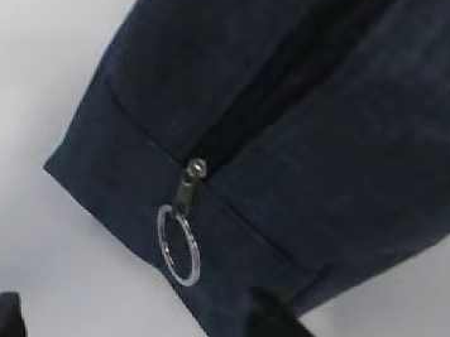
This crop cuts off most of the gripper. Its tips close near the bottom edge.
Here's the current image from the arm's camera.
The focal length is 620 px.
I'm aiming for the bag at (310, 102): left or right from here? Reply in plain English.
The bag at (310, 102) is positioned to the gripper's right.
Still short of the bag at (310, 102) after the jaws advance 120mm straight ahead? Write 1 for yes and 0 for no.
0
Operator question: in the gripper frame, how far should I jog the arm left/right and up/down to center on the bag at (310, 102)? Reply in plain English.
In the gripper frame, pointing the fingers straight at the bag at (310, 102) calls for a shift of 47mm right and 31mm up.
